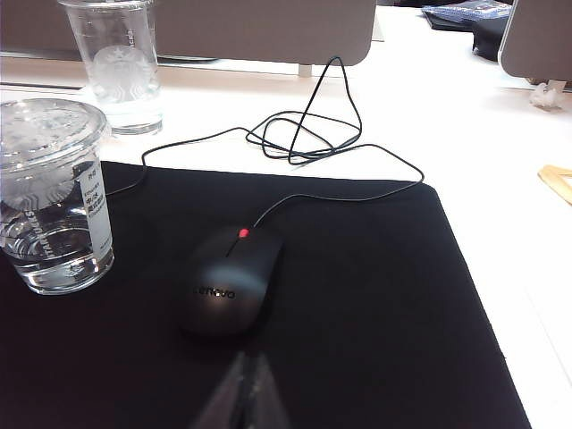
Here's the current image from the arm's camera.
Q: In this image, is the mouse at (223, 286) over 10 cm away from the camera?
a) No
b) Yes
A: b
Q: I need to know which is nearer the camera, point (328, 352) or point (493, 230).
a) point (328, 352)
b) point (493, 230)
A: a
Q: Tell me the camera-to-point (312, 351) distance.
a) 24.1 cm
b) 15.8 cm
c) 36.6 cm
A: a
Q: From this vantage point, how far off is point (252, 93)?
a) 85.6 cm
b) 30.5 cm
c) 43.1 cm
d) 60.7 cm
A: d
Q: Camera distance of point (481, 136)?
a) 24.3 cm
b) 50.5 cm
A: b
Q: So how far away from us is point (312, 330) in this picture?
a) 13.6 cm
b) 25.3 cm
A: b
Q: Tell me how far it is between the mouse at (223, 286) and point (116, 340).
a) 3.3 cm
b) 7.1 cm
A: b
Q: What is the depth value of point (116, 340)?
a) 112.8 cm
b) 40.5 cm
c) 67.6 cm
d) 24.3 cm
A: d
